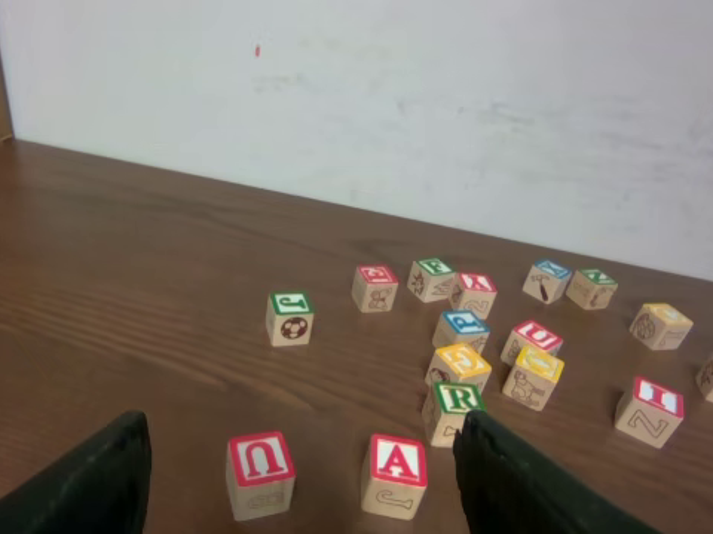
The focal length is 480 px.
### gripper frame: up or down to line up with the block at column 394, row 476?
Down

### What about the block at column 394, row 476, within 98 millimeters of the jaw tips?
No

